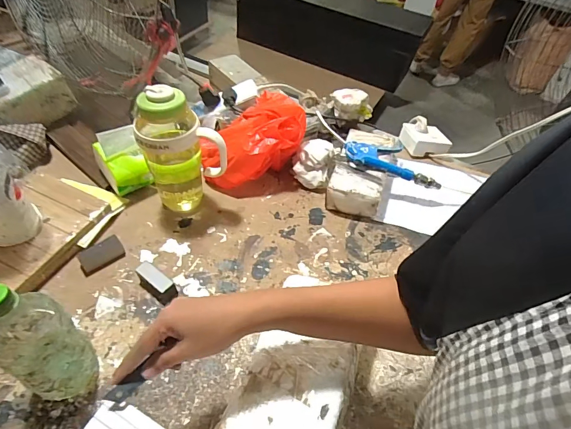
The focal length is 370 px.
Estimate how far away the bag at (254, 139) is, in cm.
72.7
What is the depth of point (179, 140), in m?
0.57
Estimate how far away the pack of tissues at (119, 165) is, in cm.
68.6
